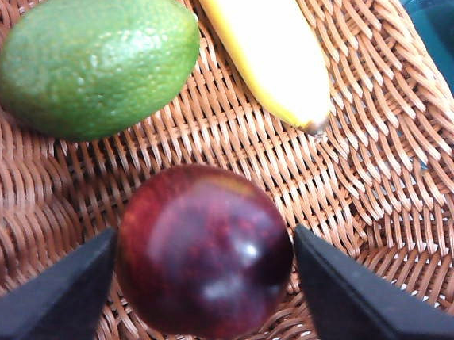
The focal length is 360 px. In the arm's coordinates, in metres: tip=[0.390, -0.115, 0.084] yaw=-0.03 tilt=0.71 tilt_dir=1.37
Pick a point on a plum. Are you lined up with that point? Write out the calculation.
Plum: at (204, 249)
Where the gripper would land, going straight down: (208, 236)
Gap right in the picture ~ -0.004 m
Gap up in the picture ~ -0.005 m
Picture right, in the arm's axes = (cos(yaw), sin(yaw)) = (cos(-0.03), sin(-0.03)) = (1.000, -0.030)
Picture up, in the arm's axes = (-sin(yaw), cos(yaw)) = (0.030, 1.000)
Move = gap right * picture right + gap up * picture up = -0.004 * (1.000, -0.030) + (-0.005) * (0.030, 1.000) = (-0.004, -0.005) m
Target = tip + move = (0.390, -0.115) + (-0.004, -0.005) = (0.386, -0.120) m
Length of the move = sqrt((-0.004)**2 + (-0.005)**2) = 0.006 m
Lined up (within 0.02 m)? 0.006 < 0.02, so yes
